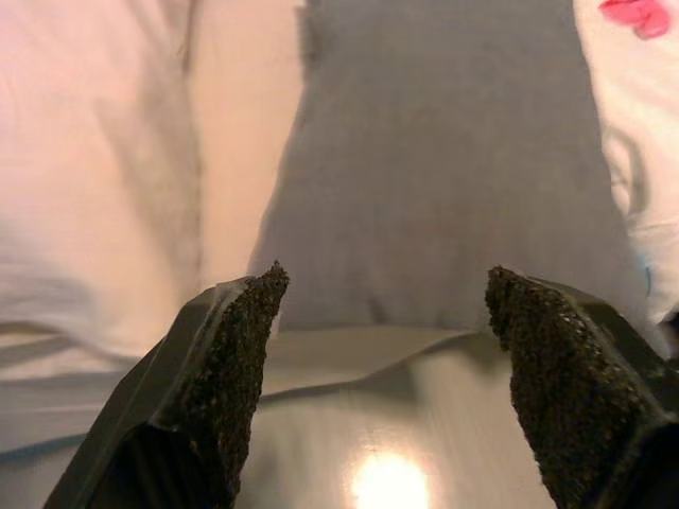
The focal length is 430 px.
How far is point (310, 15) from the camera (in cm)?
41.5
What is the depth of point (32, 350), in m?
0.270
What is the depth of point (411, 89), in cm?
30.3
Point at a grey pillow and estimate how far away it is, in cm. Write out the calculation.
Position in the image: (444, 159)
Endpoints: (282, 164), (605, 164)
Apparent span = 605 − 282 = 323 px
Physical span ≈ 22.2 cm
Depth = focal length × physical span ÷ apparent span = 430 × 22.2 ÷ 323 = 29.6 cm
